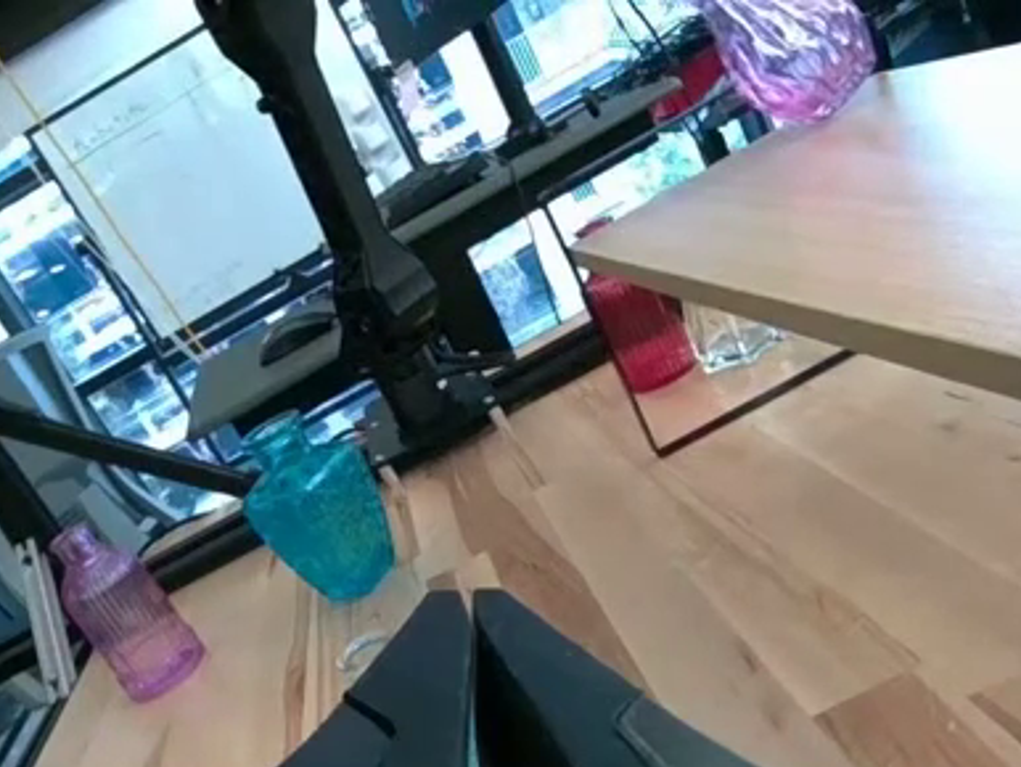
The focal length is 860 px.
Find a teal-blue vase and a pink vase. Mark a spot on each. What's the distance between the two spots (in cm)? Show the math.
Teal-blue vase: pixel (313, 501), depth ≈ 55.6 cm
Pink vase: pixel (797, 43), depth ≈ 41.9 cm
Difference across the image ≈ 33.9 cm
Depth difference = 55.6 - 41.9 = 13.7 cm
Straight-line distance = √(difference across the image² + depth difference²) = √(33.9² + 13.7²) = 36.6 cm
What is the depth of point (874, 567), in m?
0.362
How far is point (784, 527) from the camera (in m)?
0.417
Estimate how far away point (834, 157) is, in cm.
37.6
